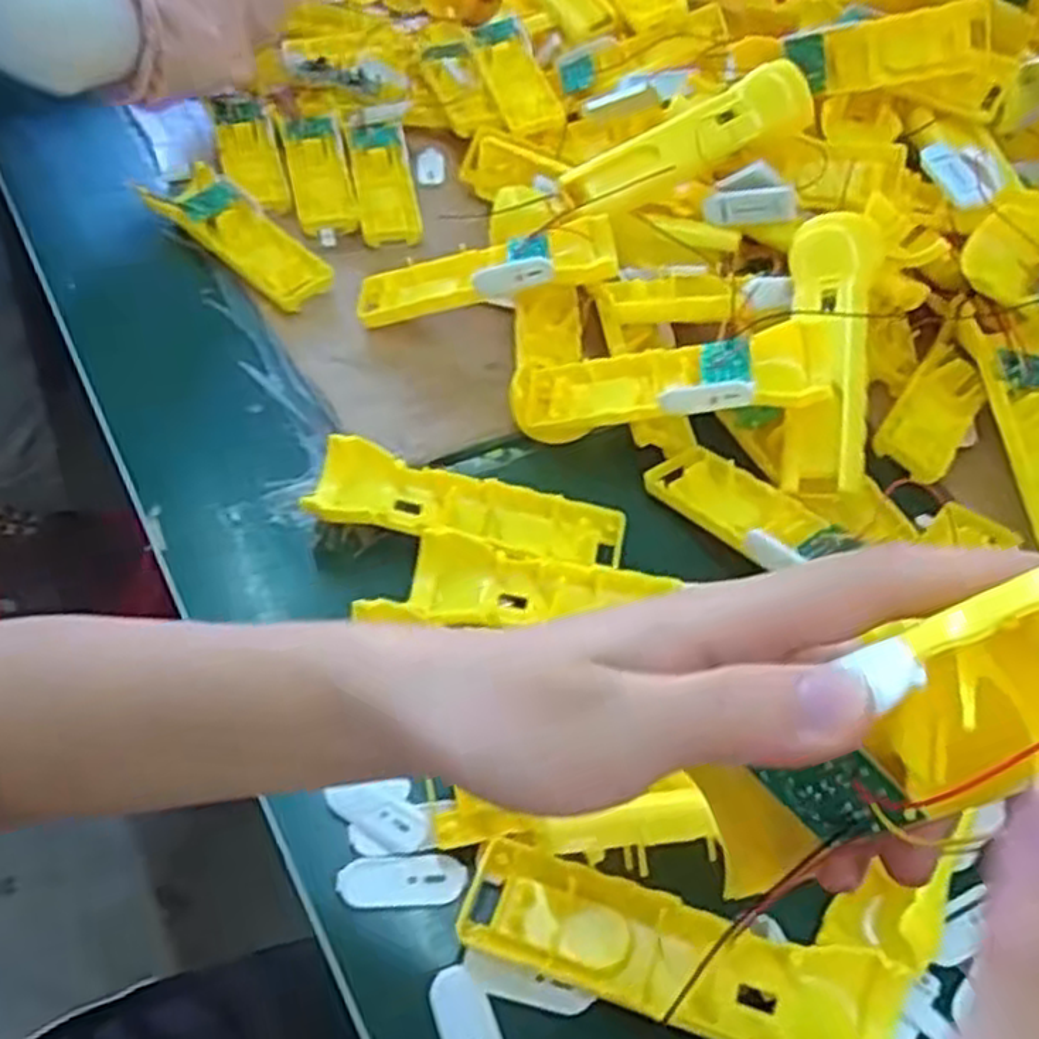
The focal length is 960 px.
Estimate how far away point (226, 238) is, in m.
0.636
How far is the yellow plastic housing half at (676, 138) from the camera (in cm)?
61.3
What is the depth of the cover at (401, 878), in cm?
38.6
